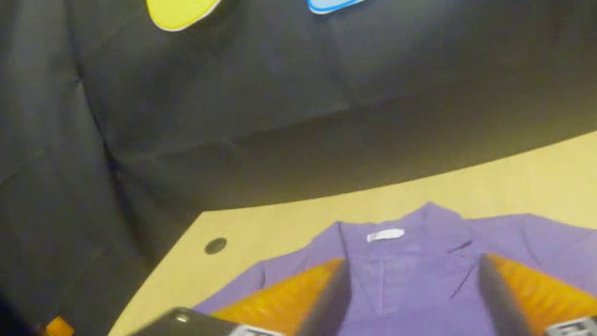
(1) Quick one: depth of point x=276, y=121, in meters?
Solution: It's about 0.564 m away.
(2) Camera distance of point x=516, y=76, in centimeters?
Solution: The depth is 37.1 cm.
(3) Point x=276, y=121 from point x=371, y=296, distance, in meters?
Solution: About 0.367 m.
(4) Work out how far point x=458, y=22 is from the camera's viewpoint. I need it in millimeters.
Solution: 361 mm.
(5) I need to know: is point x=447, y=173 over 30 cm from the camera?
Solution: Yes.
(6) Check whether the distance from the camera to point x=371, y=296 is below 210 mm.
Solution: No.
